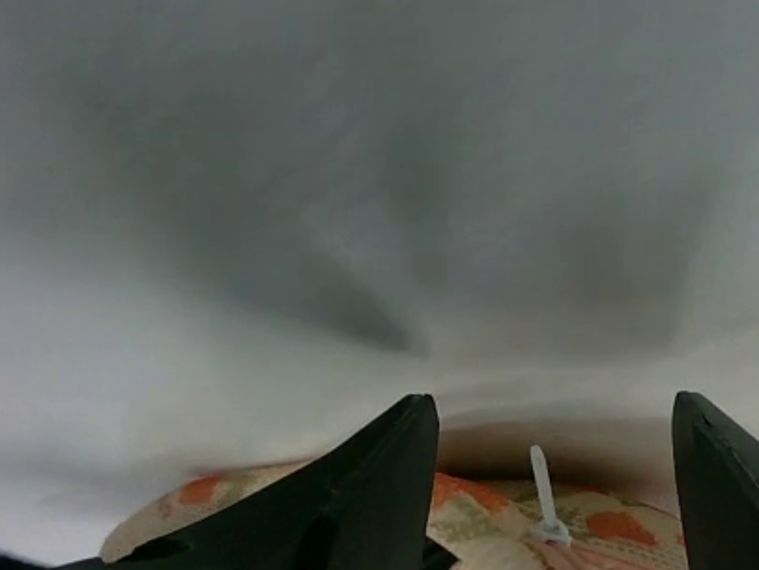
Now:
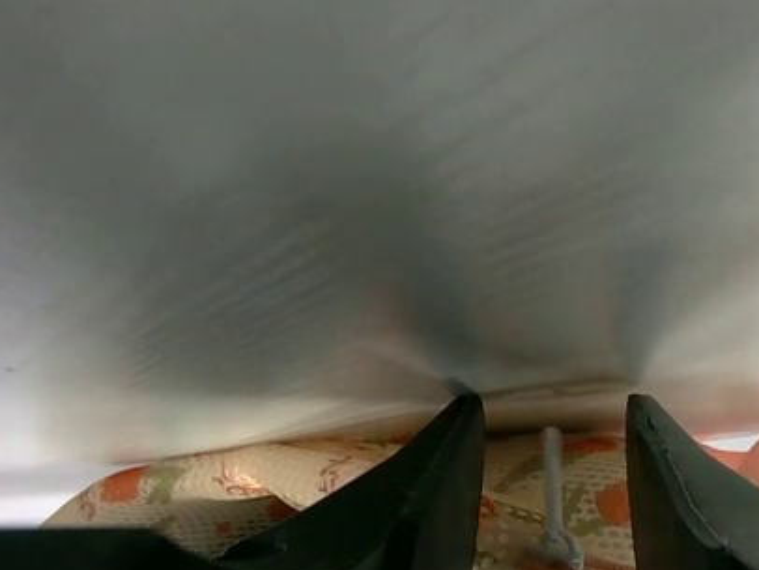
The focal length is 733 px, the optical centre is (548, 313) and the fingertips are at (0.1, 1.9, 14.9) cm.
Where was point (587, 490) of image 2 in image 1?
[580, 513]
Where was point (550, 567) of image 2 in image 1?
[545, 543]
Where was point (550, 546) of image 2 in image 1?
[546, 530]
